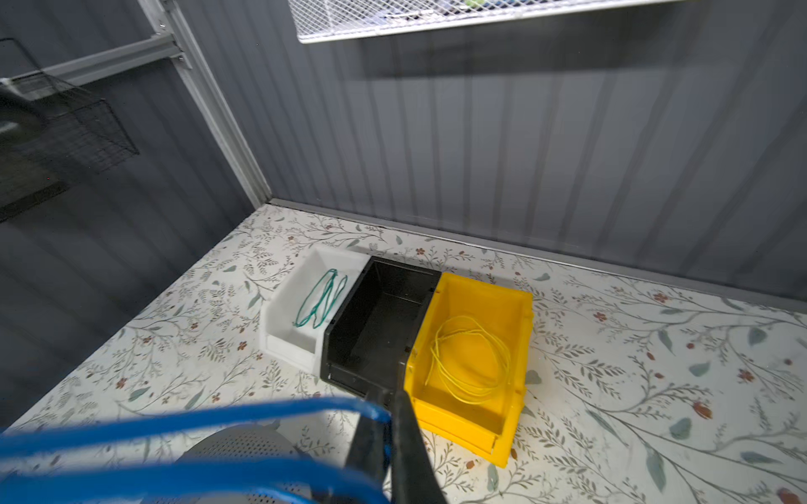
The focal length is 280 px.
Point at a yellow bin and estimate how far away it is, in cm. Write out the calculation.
Position in the image: (462, 419)
Edge pixels: (410, 354), (524, 382)
Apparent size = √((524 - 410)² + (382 - 354)²) = 117 px
True size ≈ 12.4 cm
Distance = focal length · true size / apparent size = 280 · 12.4 / 117 = 29.7 cm
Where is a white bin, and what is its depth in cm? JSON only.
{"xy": [288, 345], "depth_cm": 41.5}
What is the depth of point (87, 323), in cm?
56.4
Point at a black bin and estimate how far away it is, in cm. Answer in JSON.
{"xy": [379, 314], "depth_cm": 47.4}
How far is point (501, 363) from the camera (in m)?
0.379
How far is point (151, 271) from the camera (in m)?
0.643
